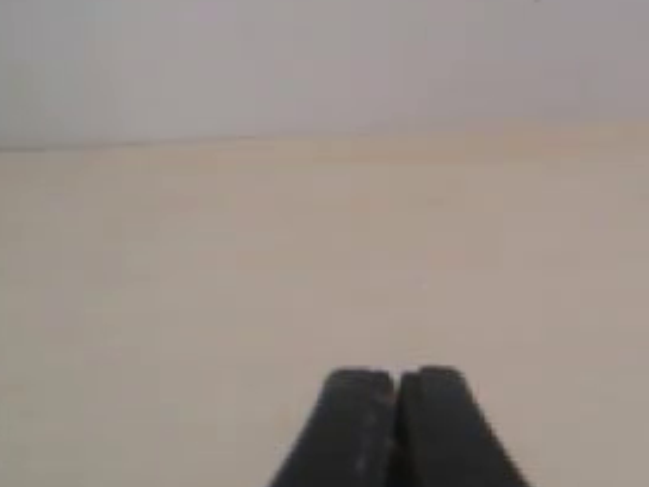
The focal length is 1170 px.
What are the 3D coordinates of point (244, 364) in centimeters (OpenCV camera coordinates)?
(-3.4, 5.1, 51.5)

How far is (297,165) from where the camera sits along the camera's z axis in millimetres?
677

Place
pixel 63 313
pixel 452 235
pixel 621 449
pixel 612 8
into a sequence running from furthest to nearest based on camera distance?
pixel 612 8, pixel 452 235, pixel 63 313, pixel 621 449

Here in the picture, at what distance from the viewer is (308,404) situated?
489 mm

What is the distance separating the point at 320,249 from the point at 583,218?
5.43 inches

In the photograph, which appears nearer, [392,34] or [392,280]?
[392,280]

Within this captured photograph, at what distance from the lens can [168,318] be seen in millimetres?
548

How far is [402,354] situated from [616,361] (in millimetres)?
91

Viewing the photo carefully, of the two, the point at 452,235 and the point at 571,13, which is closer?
the point at 452,235

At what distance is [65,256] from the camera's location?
60.2 centimetres

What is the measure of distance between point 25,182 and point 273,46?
0.527 feet

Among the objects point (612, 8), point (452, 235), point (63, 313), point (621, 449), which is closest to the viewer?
point (621, 449)

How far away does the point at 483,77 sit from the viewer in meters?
0.69

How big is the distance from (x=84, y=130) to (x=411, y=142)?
7.79 inches

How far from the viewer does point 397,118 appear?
71.1 cm

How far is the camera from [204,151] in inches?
27.54

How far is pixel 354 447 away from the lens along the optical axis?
0.324 ft

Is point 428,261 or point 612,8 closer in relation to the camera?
point 428,261

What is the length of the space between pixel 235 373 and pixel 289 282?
0.07 meters

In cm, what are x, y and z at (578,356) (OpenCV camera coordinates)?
(10.9, 4.8, 50.6)

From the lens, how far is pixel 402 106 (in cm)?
70.6

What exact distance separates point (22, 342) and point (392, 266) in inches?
6.84

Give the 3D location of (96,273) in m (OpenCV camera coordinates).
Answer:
(-0.111, 0.014, 0.587)
